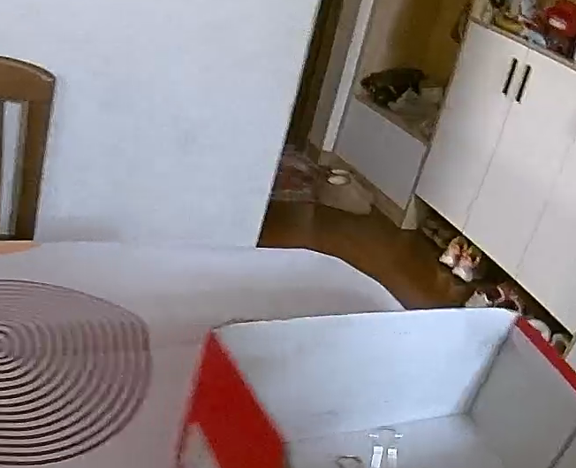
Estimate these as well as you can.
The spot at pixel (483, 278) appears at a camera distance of 2.52 m.
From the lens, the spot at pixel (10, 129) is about 1.13 m away.
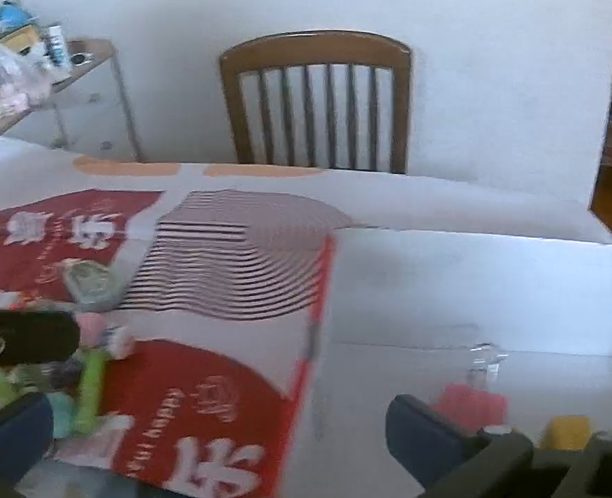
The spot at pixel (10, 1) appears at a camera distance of 1.17 m.
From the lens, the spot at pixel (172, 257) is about 0.52 m away.
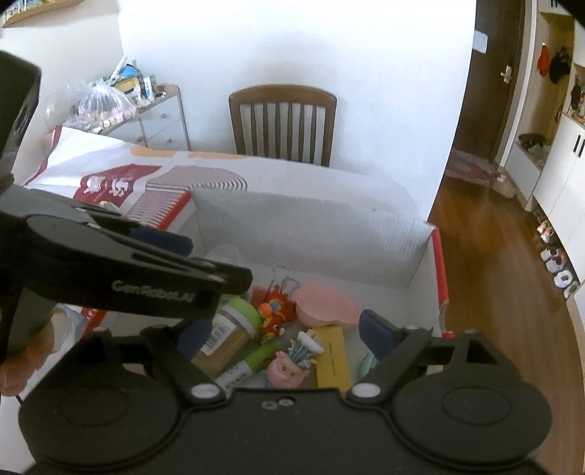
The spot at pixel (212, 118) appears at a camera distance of 1.17 m.
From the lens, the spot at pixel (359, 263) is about 0.30 m away.
